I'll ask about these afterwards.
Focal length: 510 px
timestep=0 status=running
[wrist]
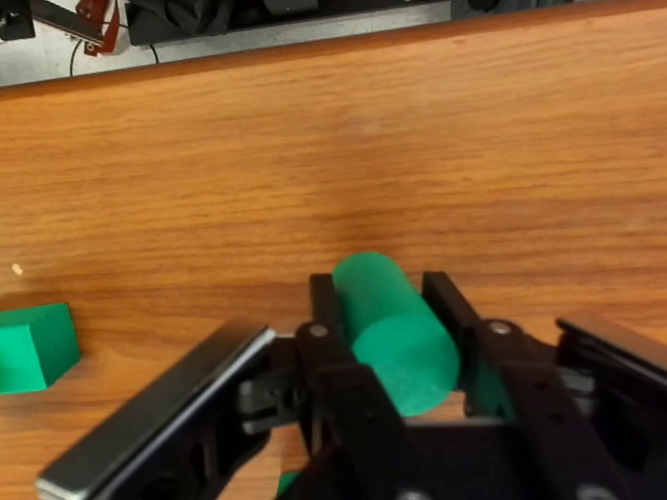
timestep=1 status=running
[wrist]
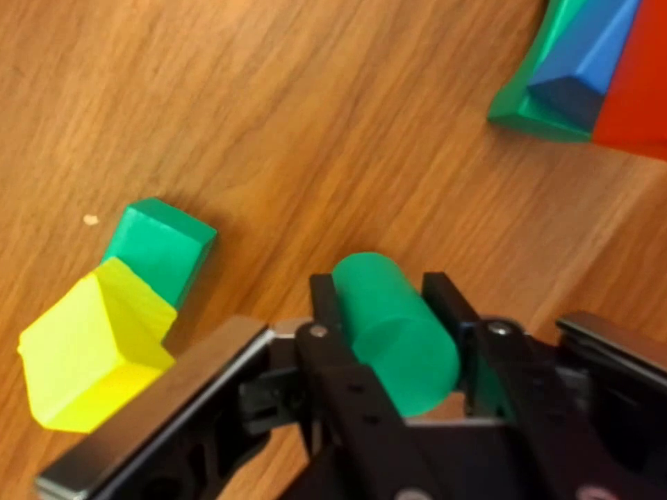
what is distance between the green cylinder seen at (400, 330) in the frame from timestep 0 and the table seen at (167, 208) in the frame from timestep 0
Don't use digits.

Twelve centimetres

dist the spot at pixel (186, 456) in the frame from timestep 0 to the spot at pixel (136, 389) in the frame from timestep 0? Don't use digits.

Fifteen centimetres

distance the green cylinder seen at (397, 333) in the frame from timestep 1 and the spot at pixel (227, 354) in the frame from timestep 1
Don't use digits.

Five centimetres

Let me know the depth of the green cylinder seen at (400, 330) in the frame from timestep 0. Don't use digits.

Fourteen centimetres

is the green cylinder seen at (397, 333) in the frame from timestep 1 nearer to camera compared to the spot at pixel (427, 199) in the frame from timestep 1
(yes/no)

Yes

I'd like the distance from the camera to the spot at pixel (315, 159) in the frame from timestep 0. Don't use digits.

Twenty centimetres

